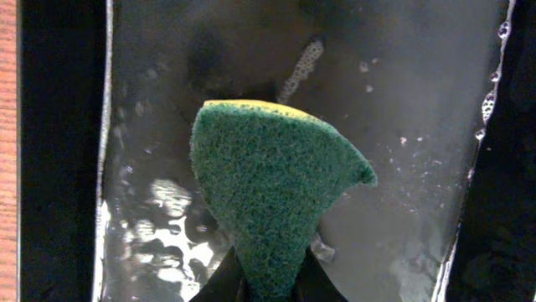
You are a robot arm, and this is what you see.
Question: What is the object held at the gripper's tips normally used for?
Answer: Scrubbing and cleaning

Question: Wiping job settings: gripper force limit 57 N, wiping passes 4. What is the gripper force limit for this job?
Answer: The gripper force limit is 57 N.

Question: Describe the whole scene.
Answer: A dark gripper reaches in from the bottom edge and holds a green sponge with a yellow side. Below it is a dark, wet, shiny surface with patches of bubbles and bright reflections. A strip of reddish-brown surface shows along the left edge.

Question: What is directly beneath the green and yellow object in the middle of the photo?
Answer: A wet, dark flat surface

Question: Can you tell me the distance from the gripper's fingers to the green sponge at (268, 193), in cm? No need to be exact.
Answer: Roughly 4 cm

